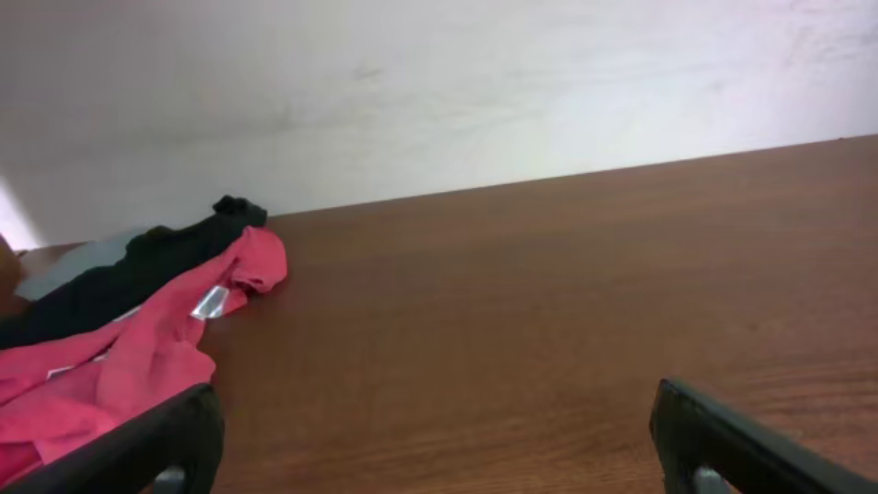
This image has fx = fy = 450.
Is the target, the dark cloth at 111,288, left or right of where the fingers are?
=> Left.
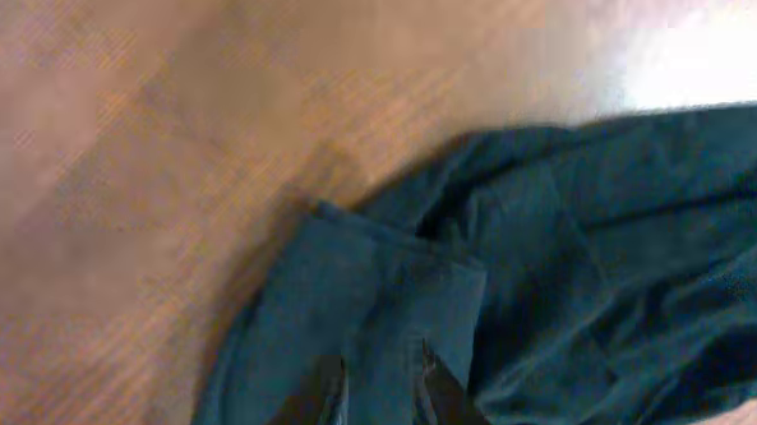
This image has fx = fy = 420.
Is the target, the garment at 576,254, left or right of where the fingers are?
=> Right.
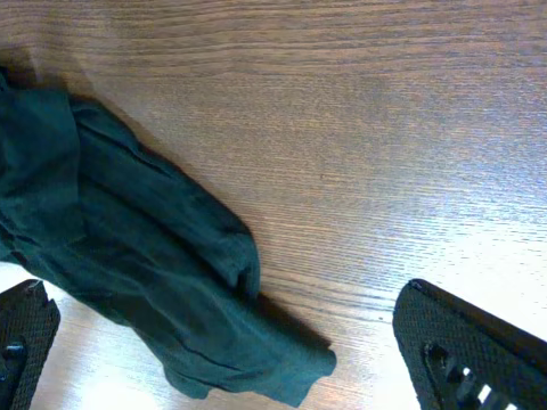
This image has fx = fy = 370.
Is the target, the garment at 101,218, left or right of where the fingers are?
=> Left.
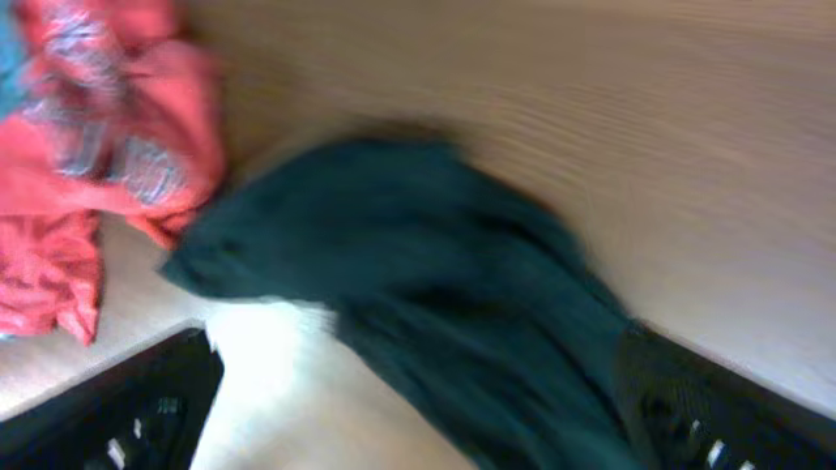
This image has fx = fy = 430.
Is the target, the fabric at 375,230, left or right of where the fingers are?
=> Left.
